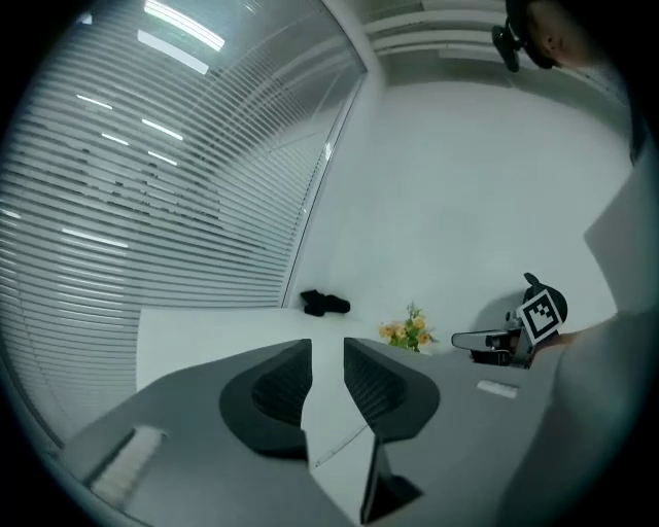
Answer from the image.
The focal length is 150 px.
The distance from the camera to the surface at (x=261, y=283) is 0.559 metres.
The range from the camera to the surface at (x=236, y=141) is 0.350 metres.
Judging by eye, the surface at (x=437, y=164) is 0.659 metres from the camera.
